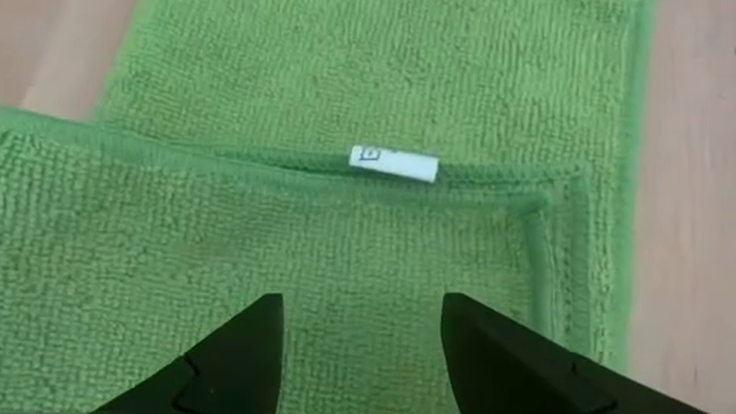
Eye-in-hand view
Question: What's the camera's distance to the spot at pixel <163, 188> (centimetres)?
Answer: The spot at pixel <163, 188> sits about 12.7 centimetres away.

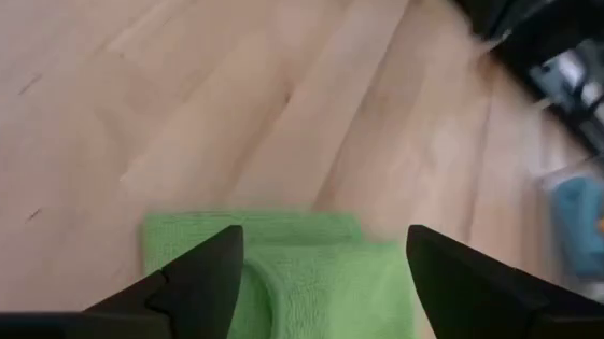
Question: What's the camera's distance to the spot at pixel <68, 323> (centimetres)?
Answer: The spot at pixel <68, 323> sits about 3.4 centimetres away.

